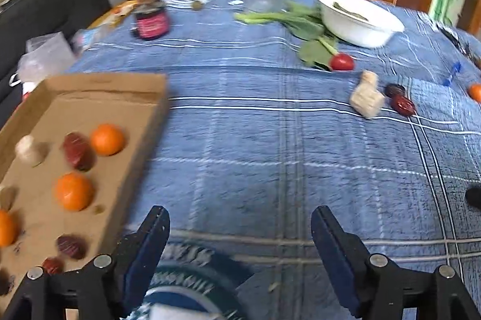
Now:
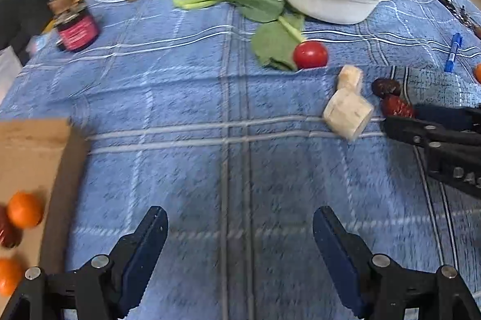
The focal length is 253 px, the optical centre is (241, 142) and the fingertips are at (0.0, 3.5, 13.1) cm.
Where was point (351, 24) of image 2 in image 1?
[372, 48]
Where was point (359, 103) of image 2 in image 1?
[374, 92]
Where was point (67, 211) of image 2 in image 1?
[148, 145]
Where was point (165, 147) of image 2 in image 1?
[237, 109]
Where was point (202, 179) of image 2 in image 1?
[265, 130]
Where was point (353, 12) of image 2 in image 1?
[375, 39]
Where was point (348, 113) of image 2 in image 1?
[367, 97]
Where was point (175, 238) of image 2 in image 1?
[245, 164]
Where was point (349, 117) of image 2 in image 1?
[367, 100]
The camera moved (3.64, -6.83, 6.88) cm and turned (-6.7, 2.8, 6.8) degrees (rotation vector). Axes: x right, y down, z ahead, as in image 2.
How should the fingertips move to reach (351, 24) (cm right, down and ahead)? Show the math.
Match in image 1: (372, 48)
Lens distortion: too large to triangulate
Estimated depth: about 26.0 cm
Right of the camera: about 13.3 cm
Down from the camera: about -14.3 cm
From the fingertips = (right, down, depth) - fingertips = (13.3, -14.3, 26.0) - (0.0, 3.5, 13.1) = (13.3, -17.8, 12.9) cm
If I closed now, would that point be between the fingertips? no
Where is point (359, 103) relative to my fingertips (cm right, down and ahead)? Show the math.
Match in image 1: (374, 92)
Lens distortion: too large to triangulate
Estimated depth: about 16.5 cm
Right of the camera: about 8.5 cm
Down from the camera: about -2.8 cm
From the fingertips = (right, down, depth) - fingertips = (8.5, -2.8, 16.5) - (0.0, 3.5, 13.1) = (8.5, -6.3, 3.4) cm
If I closed now, would that point be between the fingertips? no
